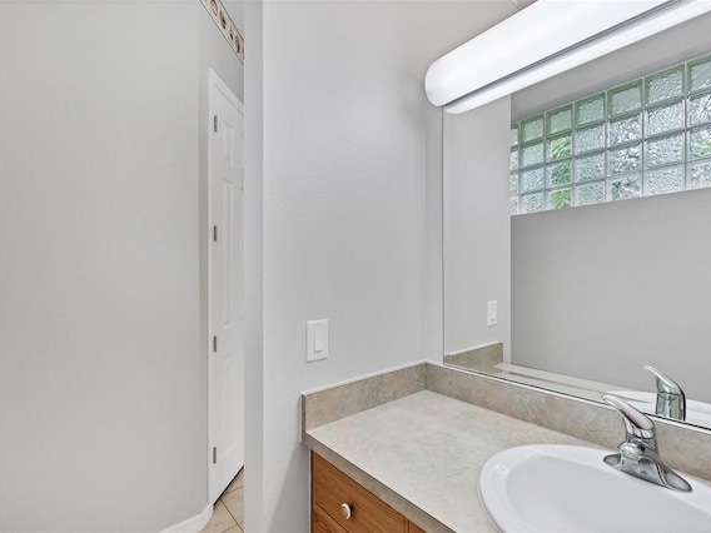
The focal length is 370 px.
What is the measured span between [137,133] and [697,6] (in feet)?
6.19

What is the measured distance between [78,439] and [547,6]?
2.17 metres

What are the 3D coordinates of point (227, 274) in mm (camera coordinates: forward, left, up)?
(2139, 722, -46)

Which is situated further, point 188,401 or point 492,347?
point 188,401

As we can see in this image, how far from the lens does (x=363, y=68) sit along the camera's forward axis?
1.15 metres

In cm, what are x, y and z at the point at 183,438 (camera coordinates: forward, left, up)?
(180, 81, -82)

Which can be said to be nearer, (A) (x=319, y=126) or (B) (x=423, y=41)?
(A) (x=319, y=126)

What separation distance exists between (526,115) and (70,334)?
1.84 m

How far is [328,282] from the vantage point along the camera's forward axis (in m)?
1.07

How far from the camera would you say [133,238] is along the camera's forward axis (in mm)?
1642

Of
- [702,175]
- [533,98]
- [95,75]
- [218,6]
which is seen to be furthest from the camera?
[218,6]

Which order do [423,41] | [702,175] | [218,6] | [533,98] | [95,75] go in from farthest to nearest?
[218,6]
[95,75]
[423,41]
[533,98]
[702,175]

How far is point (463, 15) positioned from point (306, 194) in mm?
1021

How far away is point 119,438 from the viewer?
1.62m

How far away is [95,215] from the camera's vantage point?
1.56m

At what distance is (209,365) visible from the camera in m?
1.93

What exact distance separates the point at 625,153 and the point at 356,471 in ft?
3.30

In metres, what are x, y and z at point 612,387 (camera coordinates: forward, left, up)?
(0.92, -0.65, -0.30)

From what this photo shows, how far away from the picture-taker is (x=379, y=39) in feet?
3.91

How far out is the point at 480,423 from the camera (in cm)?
103

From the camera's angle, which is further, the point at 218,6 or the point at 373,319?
the point at 218,6

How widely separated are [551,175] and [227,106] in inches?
70.3

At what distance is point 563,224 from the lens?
1.05 m
